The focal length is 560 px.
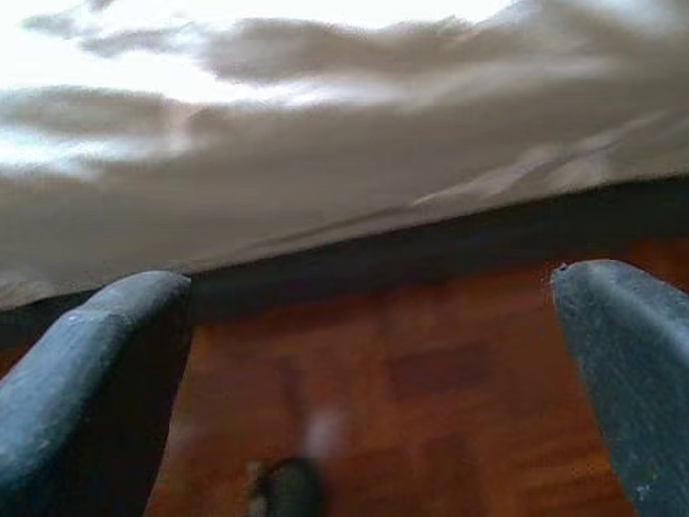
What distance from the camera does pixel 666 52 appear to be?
0.29 metres

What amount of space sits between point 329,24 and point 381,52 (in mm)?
31

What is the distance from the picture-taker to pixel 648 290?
7.8 centimetres

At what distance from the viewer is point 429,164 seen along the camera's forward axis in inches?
14.44

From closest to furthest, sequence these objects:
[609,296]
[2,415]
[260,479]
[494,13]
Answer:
[2,415] → [609,296] → [494,13] → [260,479]

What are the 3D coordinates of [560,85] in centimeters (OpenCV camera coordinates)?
(12.4, -9.9, 31.1)

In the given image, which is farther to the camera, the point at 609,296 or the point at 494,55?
the point at 494,55

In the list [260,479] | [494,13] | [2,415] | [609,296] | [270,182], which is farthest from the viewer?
[260,479]

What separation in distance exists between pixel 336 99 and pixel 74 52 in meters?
0.14

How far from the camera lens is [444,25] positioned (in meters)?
0.28

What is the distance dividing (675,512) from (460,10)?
0.847 ft

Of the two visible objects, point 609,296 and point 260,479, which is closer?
point 609,296

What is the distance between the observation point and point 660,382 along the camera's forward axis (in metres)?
0.07

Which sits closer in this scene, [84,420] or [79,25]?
[84,420]

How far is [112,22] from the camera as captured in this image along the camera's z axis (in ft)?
0.92

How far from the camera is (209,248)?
441mm

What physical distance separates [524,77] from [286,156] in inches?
5.72

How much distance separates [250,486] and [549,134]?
0.54 m

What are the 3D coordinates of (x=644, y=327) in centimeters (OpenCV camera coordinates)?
(4.0, 0.9, 7.3)

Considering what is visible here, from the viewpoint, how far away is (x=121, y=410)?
7.0cm

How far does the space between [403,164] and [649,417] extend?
302mm

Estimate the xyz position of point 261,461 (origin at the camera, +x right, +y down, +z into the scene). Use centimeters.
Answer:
(-10.3, 25.1, 68.5)

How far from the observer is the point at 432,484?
2.192ft
